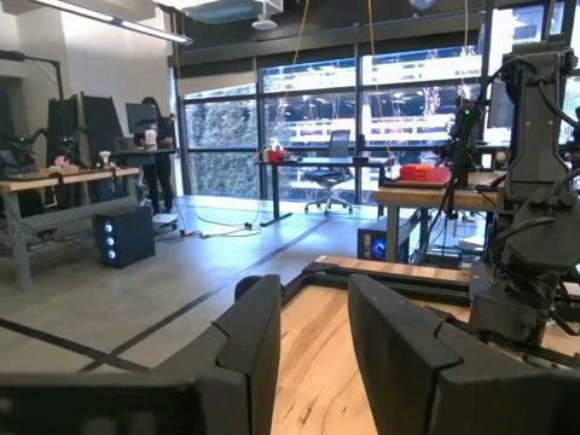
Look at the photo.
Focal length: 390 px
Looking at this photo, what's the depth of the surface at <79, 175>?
318 centimeters.

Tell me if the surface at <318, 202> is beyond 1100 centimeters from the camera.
No.

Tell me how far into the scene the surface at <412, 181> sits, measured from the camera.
201 centimeters.

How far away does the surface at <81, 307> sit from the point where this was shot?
274 centimeters.

